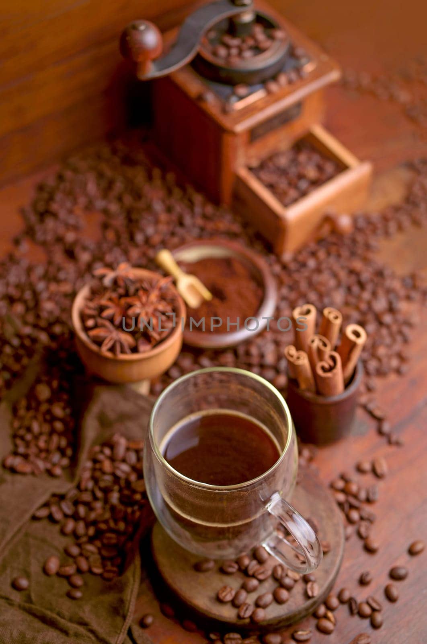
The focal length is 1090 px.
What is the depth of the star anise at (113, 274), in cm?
73.6
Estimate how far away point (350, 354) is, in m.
0.700
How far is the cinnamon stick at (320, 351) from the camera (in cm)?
70.1
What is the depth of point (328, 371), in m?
0.696
